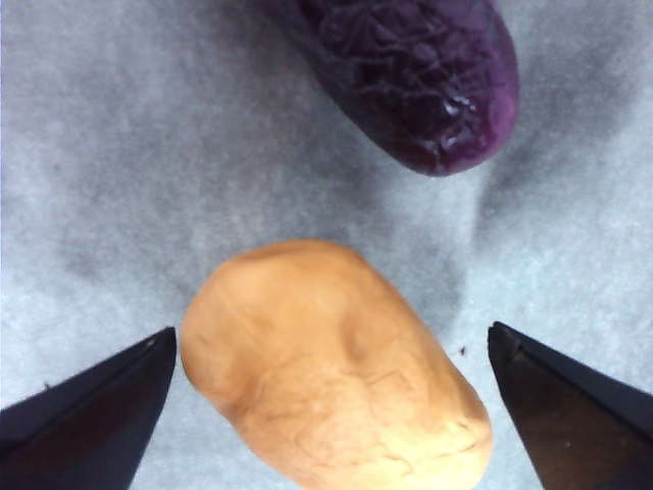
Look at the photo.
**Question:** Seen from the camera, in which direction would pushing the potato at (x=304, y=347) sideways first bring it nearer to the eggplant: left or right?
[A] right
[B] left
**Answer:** [A]

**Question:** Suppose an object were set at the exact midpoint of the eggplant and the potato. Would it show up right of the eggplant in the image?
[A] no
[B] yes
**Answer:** [A]

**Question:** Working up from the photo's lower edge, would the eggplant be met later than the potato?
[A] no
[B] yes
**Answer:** [B]

